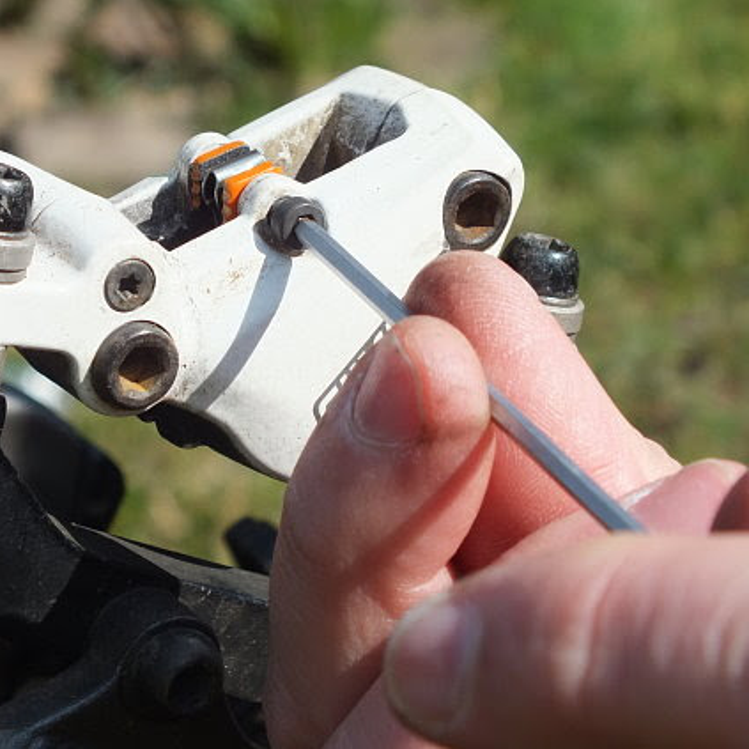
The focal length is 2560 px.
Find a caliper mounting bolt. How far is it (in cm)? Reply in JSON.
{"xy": [549, 275], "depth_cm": 31.3}
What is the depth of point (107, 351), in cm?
28.9
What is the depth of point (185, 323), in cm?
29.4
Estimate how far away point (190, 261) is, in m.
0.295
